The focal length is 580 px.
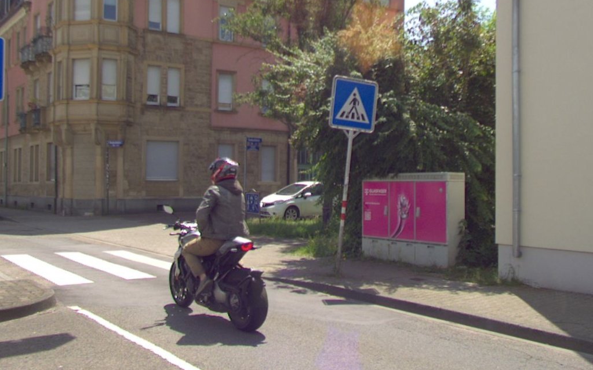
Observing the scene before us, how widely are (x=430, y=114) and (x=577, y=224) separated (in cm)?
333

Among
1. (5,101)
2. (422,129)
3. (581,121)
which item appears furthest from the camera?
(5,101)

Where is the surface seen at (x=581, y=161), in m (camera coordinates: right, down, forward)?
(3.85, -0.30, 7.87)

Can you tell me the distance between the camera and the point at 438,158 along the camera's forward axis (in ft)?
32.3

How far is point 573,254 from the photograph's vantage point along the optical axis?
800 cm

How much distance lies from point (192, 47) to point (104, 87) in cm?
469

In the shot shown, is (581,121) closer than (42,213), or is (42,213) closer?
(581,121)

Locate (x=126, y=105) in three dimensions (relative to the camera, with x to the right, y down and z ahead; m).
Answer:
(-7.57, -3.46, 25.50)

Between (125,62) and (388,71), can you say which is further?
(125,62)

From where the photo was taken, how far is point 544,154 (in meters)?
8.28

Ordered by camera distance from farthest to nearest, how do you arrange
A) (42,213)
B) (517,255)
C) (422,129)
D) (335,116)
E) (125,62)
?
(125,62) → (42,213) → (335,116) → (422,129) → (517,255)

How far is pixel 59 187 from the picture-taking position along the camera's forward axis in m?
25.8

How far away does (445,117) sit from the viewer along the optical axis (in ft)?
34.0

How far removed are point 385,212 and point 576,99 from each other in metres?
3.94

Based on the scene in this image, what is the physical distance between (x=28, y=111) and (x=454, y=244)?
83.6 feet

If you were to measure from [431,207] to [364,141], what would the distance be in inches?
65.2

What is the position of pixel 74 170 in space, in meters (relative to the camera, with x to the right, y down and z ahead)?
(-9.75, -0.61, 25.22)

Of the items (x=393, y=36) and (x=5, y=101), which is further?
(x=5, y=101)

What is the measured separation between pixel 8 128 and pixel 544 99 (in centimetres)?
3190

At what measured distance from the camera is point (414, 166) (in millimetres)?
10220

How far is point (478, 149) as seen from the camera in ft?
32.5

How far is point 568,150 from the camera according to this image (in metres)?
8.02

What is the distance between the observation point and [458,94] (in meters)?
11.6
